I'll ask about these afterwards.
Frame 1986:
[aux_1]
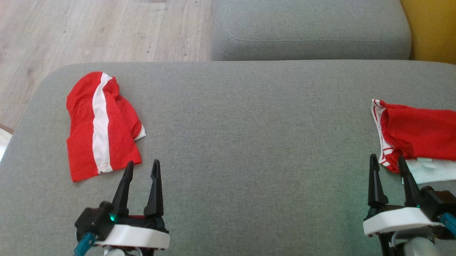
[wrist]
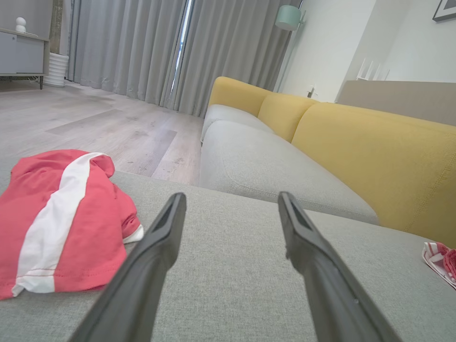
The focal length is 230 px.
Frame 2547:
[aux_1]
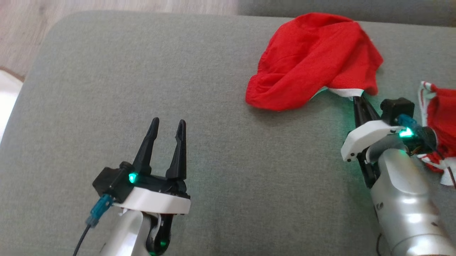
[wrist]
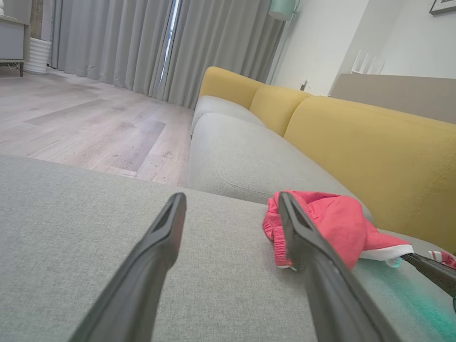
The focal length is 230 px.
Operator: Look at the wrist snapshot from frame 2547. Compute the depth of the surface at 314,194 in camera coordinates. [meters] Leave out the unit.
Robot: 0.44
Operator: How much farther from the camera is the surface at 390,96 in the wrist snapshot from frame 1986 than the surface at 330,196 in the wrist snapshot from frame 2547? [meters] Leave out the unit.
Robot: 0.88
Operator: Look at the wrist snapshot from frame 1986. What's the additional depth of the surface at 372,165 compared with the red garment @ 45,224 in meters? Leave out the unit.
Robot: 0.70
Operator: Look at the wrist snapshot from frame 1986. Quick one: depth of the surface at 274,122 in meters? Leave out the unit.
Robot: 2.15
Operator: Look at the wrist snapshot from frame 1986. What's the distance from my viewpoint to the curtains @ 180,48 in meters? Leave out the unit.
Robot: 3.36
